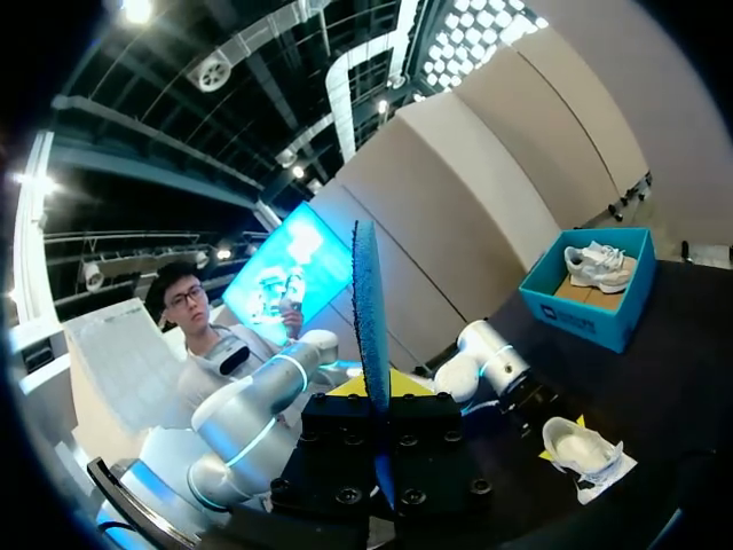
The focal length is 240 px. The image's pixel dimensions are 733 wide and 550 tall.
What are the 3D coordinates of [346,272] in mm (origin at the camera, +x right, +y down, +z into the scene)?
(-247, -68, 1642)

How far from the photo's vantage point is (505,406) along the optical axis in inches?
16.35

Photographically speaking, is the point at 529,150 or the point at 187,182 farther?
the point at 187,182

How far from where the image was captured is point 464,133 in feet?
5.08

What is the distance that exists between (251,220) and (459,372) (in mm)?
7434

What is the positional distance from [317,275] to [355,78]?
18.963ft

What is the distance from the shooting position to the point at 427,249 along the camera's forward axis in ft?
6.05

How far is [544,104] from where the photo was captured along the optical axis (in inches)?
50.93

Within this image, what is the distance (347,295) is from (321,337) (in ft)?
4.58

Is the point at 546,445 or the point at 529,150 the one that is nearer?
the point at 546,445

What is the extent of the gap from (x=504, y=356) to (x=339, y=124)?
21.090 feet

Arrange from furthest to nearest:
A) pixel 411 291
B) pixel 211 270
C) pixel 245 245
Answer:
pixel 245 245
pixel 211 270
pixel 411 291

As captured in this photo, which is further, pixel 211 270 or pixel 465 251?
pixel 211 270

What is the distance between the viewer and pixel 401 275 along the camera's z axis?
1.95 metres

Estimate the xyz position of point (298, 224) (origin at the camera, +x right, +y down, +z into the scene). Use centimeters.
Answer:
(-58.1, -40.1, 156.5)

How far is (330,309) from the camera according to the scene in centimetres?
212.9

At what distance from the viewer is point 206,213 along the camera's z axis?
520.5 centimetres

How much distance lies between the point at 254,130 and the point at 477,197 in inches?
229.80

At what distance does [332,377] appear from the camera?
2.036 ft

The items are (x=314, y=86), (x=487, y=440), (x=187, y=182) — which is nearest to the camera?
(x=487, y=440)

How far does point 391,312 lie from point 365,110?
20.239 ft

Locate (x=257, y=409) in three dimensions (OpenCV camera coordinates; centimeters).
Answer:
(-18.7, 19.0, 28.9)

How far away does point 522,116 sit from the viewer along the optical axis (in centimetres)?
145.3
